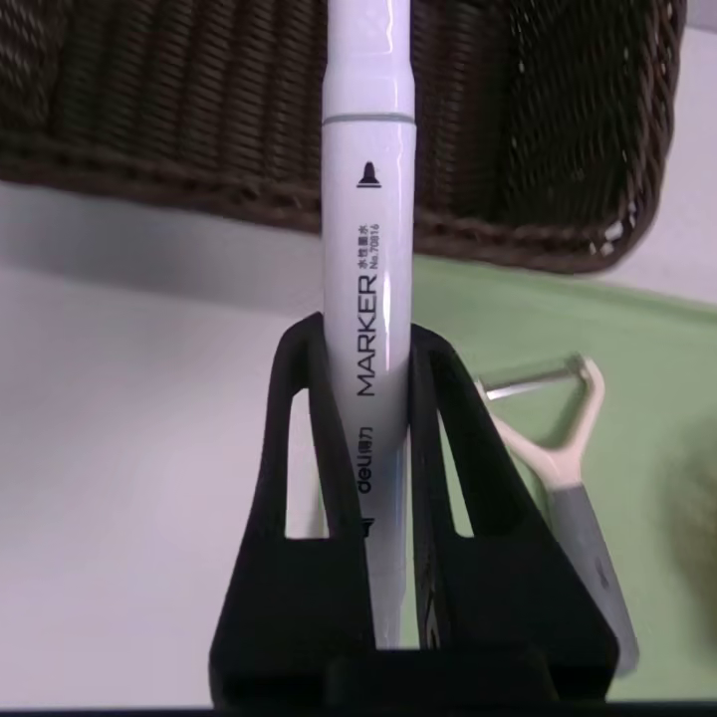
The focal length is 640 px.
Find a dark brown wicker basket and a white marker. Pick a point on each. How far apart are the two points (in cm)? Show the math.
Dark brown wicker basket: at (139, 101), depth ≈ 31.6 cm
White marker: at (369, 86), depth ≈ 12.8 cm
Difference in the image plane ≈ 12.3 cm
Depth difference = 31.6 − 12.8 = 18.8 cm
Distance = √(difference in the image plane² + depth difference²) = √(12.3² + 18.8²) = 22.5 cm
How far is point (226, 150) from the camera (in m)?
0.314
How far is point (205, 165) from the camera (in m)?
0.313
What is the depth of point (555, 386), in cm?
31.9
